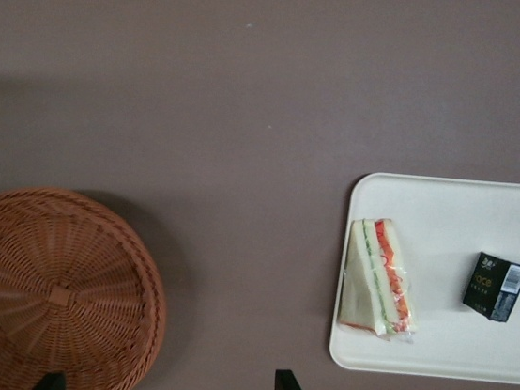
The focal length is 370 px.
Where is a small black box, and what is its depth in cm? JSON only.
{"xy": [492, 287], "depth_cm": 43.5}
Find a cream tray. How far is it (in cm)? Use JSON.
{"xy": [445, 211], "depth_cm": 46.4}
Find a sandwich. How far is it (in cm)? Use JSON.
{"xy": [374, 276], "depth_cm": 45.4}
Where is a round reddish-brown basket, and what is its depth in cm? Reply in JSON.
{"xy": [42, 292], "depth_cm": 49.2}
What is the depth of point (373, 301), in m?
0.44
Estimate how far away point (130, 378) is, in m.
0.47
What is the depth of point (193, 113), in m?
0.46
